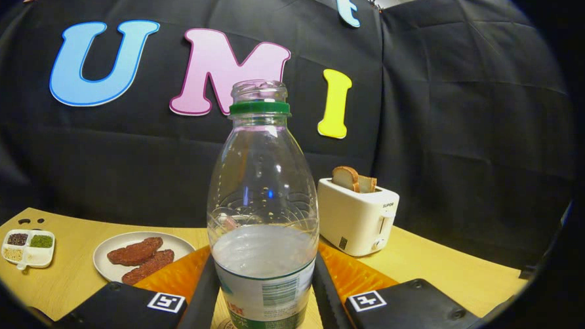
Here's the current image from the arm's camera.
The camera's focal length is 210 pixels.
1. Find the distance between the spot at (435, 218) and the camera. Reply in plain English.
Along the camera's viewing axis, the spot at (435, 218) is 0.816 m out.
2. Depth estimate for the toaster near (359, 215), please. Reply in plain English.
The distance from the camera to the toaster near (359, 215) comes out to 0.425 m.
3. Ranking the spot at (164, 69) and the plate near (106, 264) by distance from the camera, which comes out farther? Reply in plain English.
Of the spot at (164, 69) and the plate near (106, 264), the one sitting further away is the spot at (164, 69).
